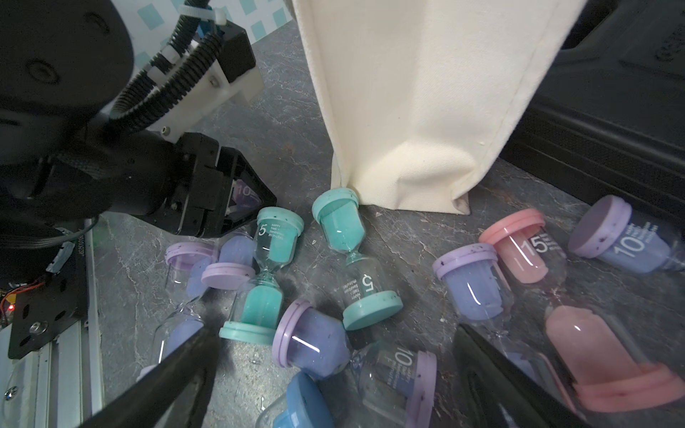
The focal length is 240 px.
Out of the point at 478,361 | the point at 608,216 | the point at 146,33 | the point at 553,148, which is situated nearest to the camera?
the point at 478,361

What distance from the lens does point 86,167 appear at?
0.124m

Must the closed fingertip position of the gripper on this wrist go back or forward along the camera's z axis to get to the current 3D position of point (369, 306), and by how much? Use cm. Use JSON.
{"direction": "forward", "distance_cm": 6.3}

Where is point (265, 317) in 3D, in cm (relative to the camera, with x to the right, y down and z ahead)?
(-5.4, 7.8, 18.1)

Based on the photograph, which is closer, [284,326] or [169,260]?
[284,326]

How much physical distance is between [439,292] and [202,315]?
21.1cm

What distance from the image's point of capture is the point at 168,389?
70 mm

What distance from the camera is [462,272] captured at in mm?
160

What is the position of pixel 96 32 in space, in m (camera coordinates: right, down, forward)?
(-0.087, -0.059, 0.086)

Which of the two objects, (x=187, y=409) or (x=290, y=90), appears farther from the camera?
(x=290, y=90)

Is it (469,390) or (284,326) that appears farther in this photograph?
(284,326)

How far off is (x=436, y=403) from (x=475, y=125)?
0.169 metres

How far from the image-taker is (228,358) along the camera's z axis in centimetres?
19.9

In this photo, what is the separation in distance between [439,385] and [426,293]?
57 millimetres

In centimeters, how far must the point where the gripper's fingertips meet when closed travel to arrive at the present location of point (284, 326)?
7.8

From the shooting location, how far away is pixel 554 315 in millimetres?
149

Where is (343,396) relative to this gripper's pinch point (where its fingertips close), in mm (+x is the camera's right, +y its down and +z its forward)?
(4, 75, 75)

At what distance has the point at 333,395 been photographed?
17.2 cm

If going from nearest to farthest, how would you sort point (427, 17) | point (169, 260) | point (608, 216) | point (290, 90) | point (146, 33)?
point (427, 17), point (608, 216), point (169, 260), point (290, 90), point (146, 33)

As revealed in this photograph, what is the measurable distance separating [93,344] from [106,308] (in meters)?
0.031

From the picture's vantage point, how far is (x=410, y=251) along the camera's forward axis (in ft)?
0.690

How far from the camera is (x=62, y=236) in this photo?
0.887 feet

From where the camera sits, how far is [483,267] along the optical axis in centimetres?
15.6

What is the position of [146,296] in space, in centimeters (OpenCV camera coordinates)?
(-19.4, 8.5, 24.4)

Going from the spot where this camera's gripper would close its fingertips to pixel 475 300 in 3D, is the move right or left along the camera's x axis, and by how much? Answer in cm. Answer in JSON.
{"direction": "right", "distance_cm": 8.8}

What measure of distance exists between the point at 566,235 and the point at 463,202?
7.9 cm

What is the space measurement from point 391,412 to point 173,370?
0.117 metres
